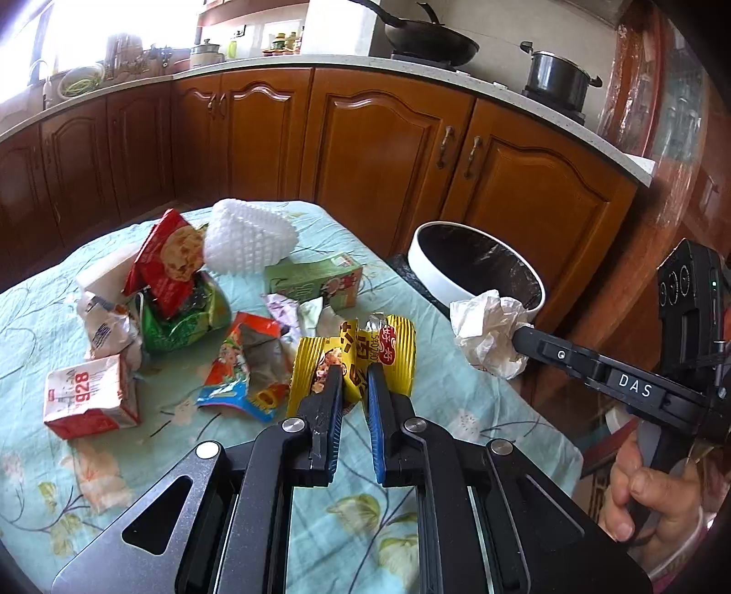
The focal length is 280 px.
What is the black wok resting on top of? The black wok is on a stove on the kitchen counter.
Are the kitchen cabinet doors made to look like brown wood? Yes, the cabinet doors have a brown wood look.
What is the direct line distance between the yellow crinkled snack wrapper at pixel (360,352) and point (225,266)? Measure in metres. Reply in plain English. 0.139 m
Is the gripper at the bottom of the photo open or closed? Nearly closed, on a wrapper
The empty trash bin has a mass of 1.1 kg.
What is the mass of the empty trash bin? 1.1 kg
